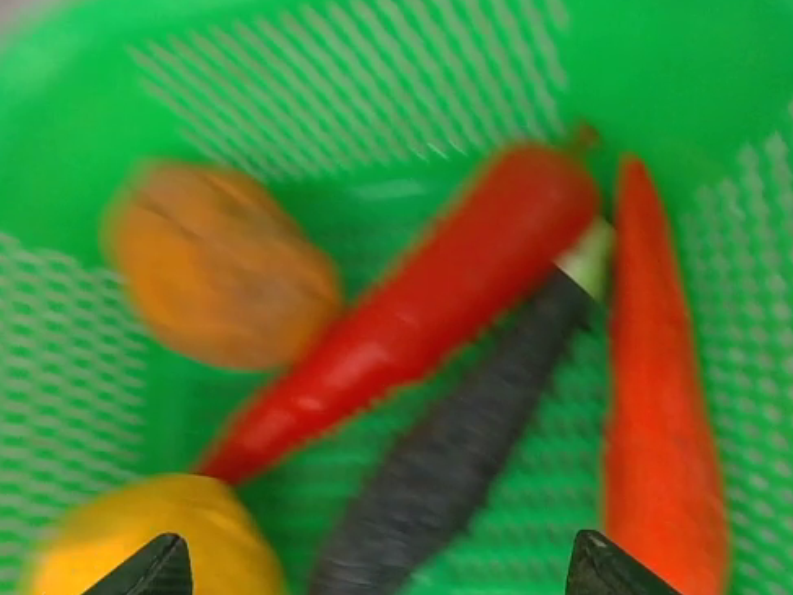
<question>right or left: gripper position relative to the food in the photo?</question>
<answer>Left.</answer>
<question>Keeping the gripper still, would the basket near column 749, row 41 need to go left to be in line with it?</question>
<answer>Yes.</answer>
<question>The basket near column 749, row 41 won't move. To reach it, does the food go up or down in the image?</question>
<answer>Up.</answer>
